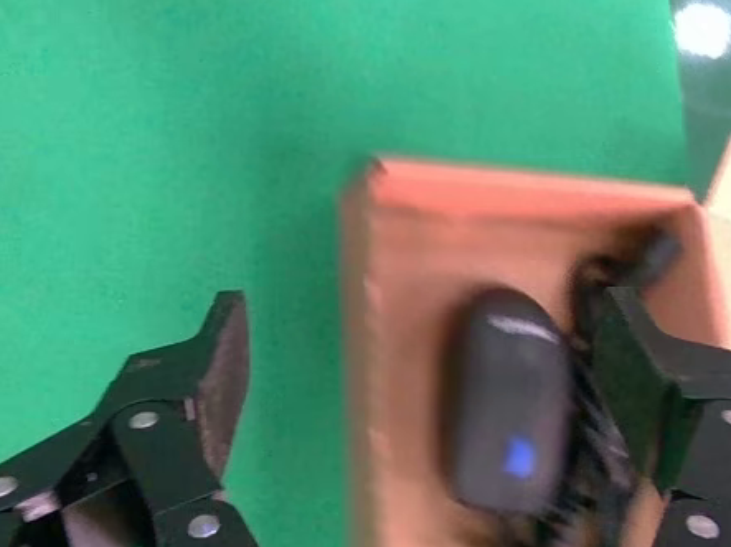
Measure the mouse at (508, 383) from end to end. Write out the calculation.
True size: about 10.2 cm
Edge pixels: (503, 513), (513, 289)
Size in pixels = sqrt((513 - 503)^2 + (513 - 289)^2) = 224 px
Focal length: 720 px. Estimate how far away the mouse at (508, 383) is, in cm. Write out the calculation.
Depth = focal length * true size / size in pixels = 720 * 10.2 / 224 = 32.8 cm
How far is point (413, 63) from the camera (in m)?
0.393
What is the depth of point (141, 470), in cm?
9.9
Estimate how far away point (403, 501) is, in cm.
31.8
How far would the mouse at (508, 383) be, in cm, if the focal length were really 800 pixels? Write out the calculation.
Depth = focal length * true size / size in pixels = 800 * 10.2 / 224 = 36.4 cm
